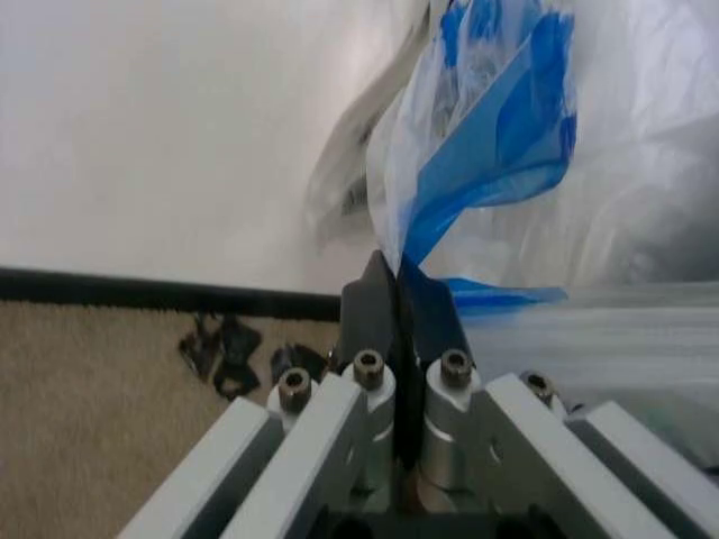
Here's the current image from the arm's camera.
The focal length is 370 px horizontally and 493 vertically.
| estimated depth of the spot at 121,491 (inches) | 17.9 |
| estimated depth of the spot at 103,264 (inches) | 20.5 |
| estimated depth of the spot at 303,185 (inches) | 19.3 |
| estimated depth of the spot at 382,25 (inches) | 15.1 |
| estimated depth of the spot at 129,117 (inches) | 15.8 |
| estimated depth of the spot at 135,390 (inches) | 20.4 |
